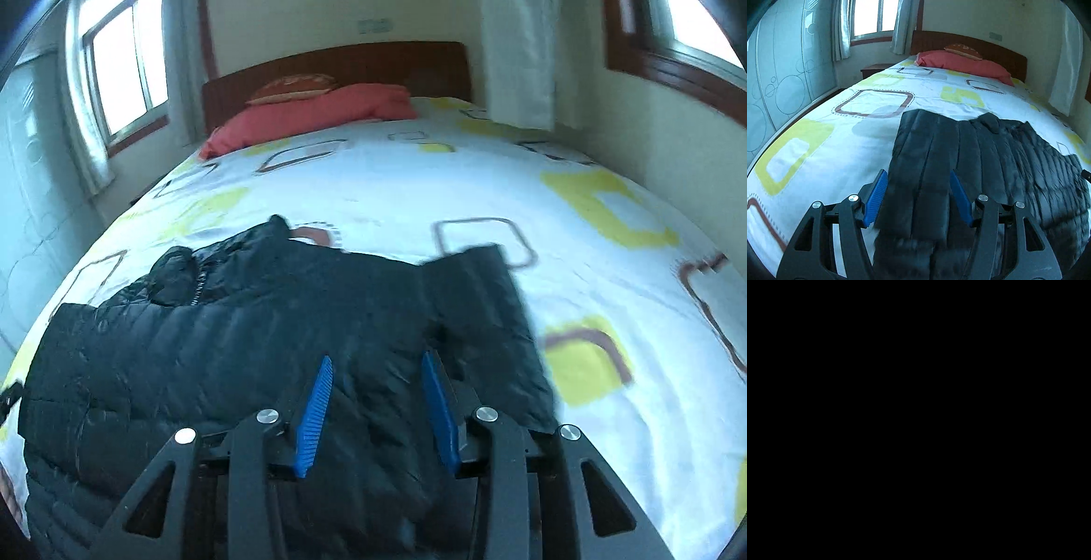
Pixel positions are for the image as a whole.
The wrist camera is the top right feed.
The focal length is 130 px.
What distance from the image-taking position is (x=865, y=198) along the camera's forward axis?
0.245 ft

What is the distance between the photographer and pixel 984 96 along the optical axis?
52.7cm

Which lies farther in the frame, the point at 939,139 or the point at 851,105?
the point at 851,105

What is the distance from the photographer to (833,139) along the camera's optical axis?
0.253 m

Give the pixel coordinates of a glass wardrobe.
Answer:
(779,82)

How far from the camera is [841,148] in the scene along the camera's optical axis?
0.776 feet

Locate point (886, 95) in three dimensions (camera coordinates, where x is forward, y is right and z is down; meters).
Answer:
(0.446, -0.115, -0.157)

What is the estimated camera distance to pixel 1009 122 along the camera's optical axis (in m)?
0.310

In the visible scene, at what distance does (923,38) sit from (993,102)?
1.246 m

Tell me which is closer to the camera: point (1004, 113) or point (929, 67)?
point (1004, 113)

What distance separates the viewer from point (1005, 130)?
267 mm

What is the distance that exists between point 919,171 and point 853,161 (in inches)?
5.09

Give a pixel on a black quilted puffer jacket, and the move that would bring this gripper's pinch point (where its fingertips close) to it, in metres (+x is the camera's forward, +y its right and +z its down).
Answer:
(972, 151), offset (0.069, 0.087, -0.016)

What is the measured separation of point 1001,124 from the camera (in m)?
0.285

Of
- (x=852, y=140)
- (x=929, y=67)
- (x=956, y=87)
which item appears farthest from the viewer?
(x=929, y=67)

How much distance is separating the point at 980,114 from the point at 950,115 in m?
0.112

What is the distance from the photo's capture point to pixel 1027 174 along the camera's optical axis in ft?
0.551

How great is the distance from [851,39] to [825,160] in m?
2.144

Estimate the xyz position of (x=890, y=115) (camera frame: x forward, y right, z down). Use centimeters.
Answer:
(34.1, -7.5, -6.3)
